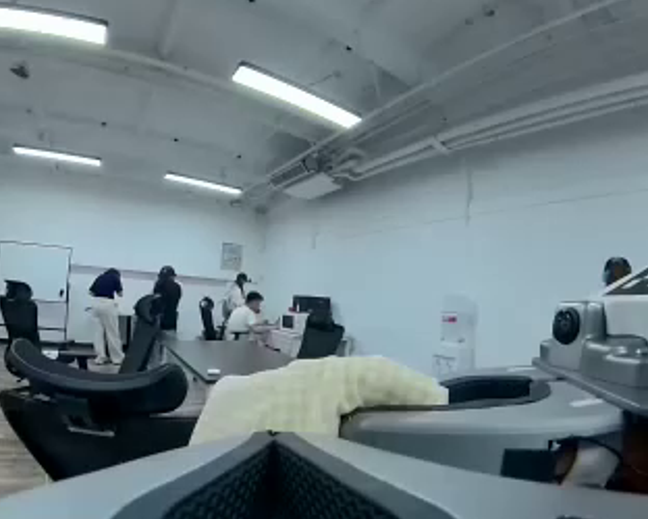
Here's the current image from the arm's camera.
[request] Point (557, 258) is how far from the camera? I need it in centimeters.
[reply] 275.0cm
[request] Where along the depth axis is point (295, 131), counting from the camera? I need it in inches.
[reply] 166.8in
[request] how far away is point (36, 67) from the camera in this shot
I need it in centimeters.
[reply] 250.2cm
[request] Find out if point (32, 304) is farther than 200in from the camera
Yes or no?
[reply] no
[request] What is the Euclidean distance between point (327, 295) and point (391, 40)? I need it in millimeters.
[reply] 3638mm
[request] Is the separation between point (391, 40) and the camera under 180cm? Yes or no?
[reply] no
